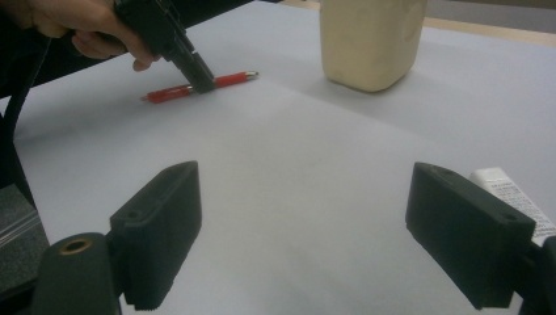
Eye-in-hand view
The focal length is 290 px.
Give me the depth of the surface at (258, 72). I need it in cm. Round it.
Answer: About 37 centimetres.
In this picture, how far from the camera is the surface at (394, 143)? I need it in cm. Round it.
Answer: About 24 centimetres.
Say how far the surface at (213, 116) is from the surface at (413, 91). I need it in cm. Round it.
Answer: About 21 centimetres.
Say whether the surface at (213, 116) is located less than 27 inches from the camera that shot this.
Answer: Yes.
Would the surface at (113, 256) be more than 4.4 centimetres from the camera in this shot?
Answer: Yes.
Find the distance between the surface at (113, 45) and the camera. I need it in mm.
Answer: About 287 millimetres.
